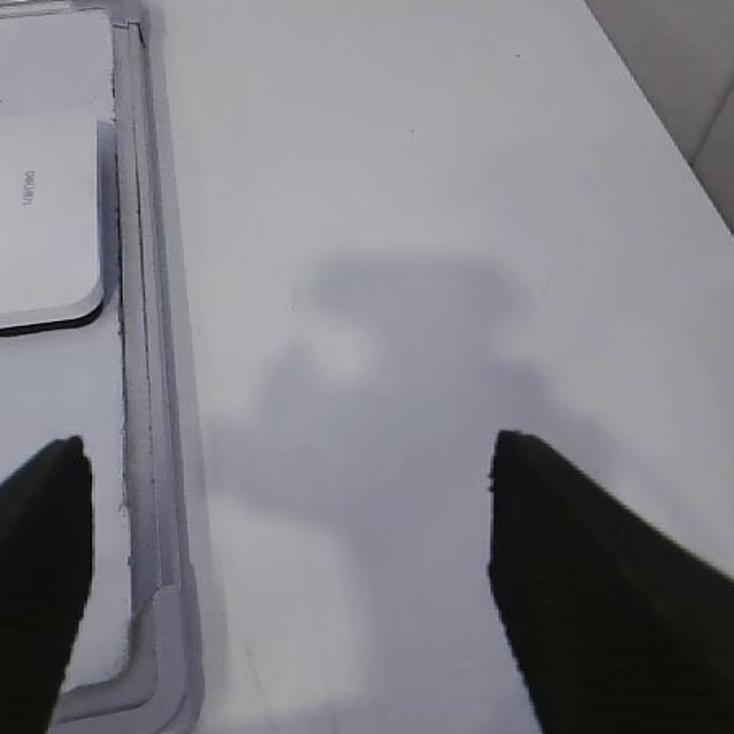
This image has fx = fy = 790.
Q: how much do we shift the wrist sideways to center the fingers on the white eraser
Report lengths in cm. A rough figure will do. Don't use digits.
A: eleven centimetres to the left
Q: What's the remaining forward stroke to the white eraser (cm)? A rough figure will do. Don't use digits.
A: twenty-four centimetres
